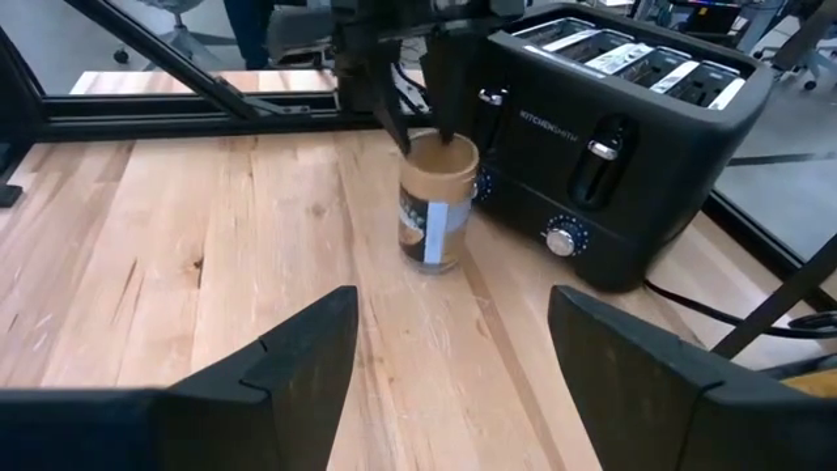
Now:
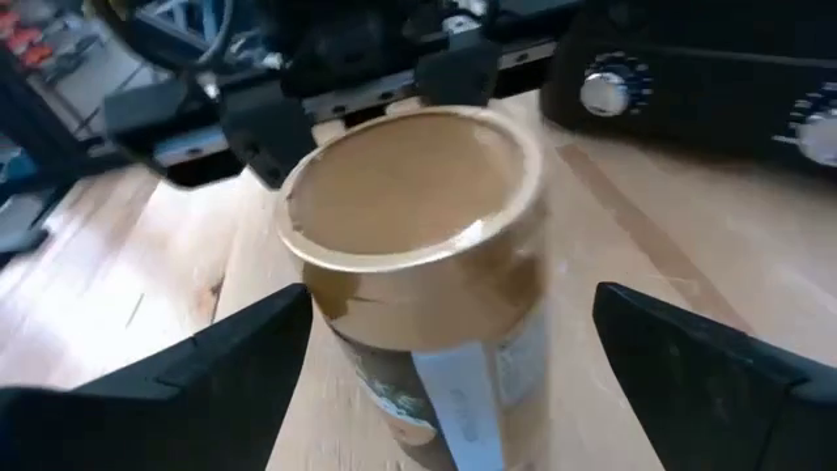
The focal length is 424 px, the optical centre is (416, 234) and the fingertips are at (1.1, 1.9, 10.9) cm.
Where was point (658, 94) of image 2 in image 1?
[495, 194]
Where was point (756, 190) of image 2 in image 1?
[531, 257]
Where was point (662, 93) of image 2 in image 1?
[497, 194]
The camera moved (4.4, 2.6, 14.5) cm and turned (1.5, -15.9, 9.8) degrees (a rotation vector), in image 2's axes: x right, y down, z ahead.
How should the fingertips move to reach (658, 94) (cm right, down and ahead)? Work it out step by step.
Same point in image 1: (495, 194)
Lens distortion: small
Without the rotation = (495, 194) rotated by (-1.5, 15.9, -9.8) degrees = (618, 177)
Disparity in y = 177 - 94 = 83 px
Pixels from centre = 177 - 234 = -57 px
Depth = (focal length * move down - pixels from centre * move ahead) / disparity = (424 * 2.6 - (-57) * 14.5) / 83 = (1102.4 - (-826.5)) / 83 = 1928.9 / 83 = 23.2 cm
Right of the camera = (x - centre x) * depth / focal length = (658 - 416) * 23.2 / 424 = 13.2 cm
Down from the camera = (y - centre y) * depth / focal length = (94 - 234) * 23.2 / 424 = -7.7 cm
Offset = (right, down, depth) - fingertips = (13.2, -7.7, 23.2) - (1.1, 1.9, 10.9) = (12.1, -9.6, 12.3) cm
Is that point where the fingertips would close? no
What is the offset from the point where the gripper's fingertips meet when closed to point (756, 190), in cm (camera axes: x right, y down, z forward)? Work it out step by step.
Same point in image 1: (531, 257)
Lens distortion: too large to triangulate
Estimated depth: about 21.5 cm
Right of the camera: about 17.5 cm
Down from the camera: about -2.3 cm
Offset = (right, down, depth) - fingertips = (17.5, -2.3, 21.5) - (1.1, 1.9, 10.9) = (16.4, -4.2, 10.6) cm
Is that point where the fingertips would close? no
